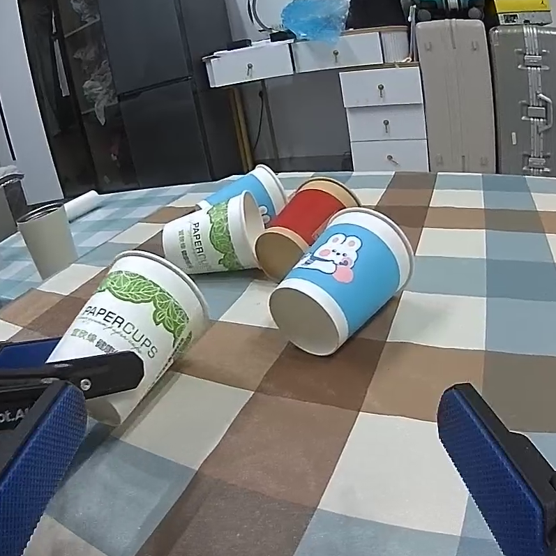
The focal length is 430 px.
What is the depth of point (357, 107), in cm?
181.2
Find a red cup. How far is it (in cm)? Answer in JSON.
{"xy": [278, 248], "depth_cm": 36.6}
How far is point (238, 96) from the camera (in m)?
2.480
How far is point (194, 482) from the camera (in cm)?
20.7
